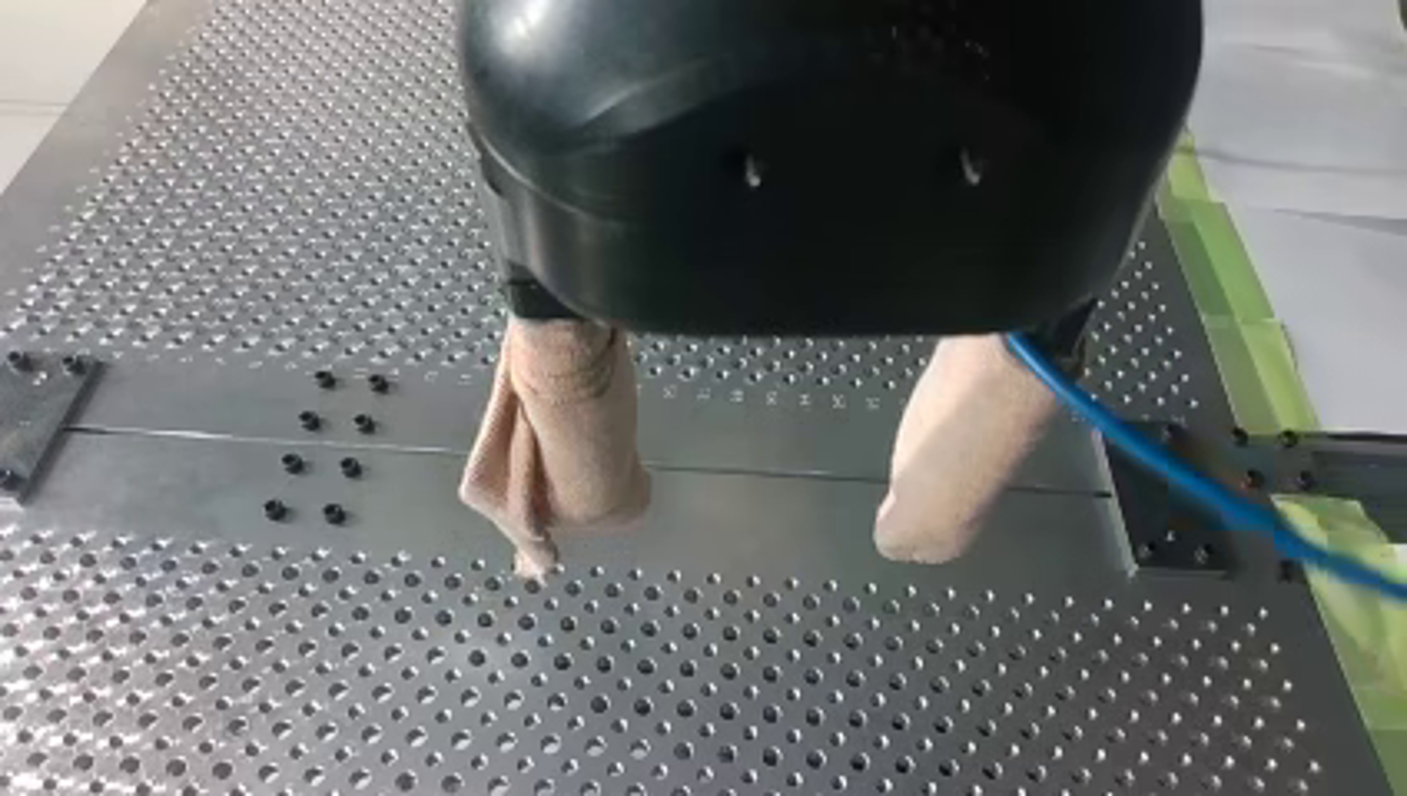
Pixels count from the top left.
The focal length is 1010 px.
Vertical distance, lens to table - 17.9 in
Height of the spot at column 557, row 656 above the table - 0.0 in
